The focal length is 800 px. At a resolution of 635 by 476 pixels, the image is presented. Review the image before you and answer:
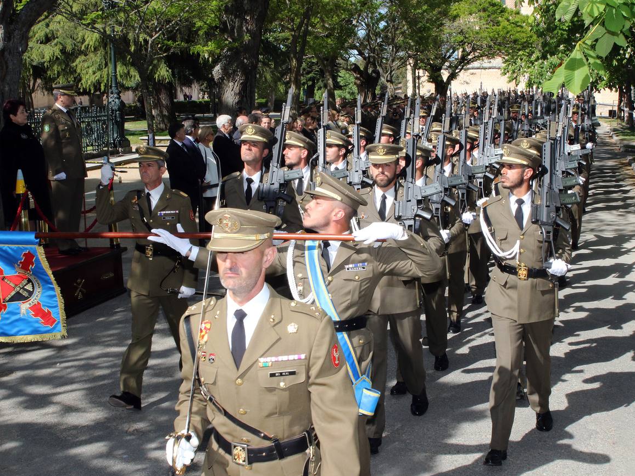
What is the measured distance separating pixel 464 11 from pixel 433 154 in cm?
4626

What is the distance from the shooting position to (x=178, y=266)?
6.40 meters

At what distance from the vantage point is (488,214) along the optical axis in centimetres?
625

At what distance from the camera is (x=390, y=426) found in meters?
6.28

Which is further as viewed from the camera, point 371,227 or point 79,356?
point 79,356

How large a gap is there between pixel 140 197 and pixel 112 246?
3.72 meters

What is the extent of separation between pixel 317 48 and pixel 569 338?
3199cm

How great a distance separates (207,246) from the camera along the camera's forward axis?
3.53 meters

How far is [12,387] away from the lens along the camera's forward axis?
6.99m

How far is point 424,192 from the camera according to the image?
6.65m

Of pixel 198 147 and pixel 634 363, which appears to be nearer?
pixel 634 363

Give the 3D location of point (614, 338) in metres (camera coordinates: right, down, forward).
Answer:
(3.19, 1.08, 8.56)

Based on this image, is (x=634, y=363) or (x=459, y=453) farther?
(x=634, y=363)

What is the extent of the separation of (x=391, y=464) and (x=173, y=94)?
3789cm

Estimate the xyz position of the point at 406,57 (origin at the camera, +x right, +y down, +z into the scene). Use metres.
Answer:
(5.30, -10.76, 47.55)

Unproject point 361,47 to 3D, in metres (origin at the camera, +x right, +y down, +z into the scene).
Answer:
(2.43, -10.61, 44.30)

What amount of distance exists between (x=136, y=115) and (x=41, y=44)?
13797 mm

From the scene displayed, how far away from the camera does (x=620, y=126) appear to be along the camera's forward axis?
54367mm

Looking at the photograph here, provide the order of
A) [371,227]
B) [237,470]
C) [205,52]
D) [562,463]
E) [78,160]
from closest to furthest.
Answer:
[237,470], [371,227], [562,463], [78,160], [205,52]

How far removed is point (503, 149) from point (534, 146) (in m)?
0.75

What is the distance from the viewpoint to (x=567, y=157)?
30.8 ft

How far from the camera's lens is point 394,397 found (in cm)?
689

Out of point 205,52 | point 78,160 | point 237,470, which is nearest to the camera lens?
point 237,470
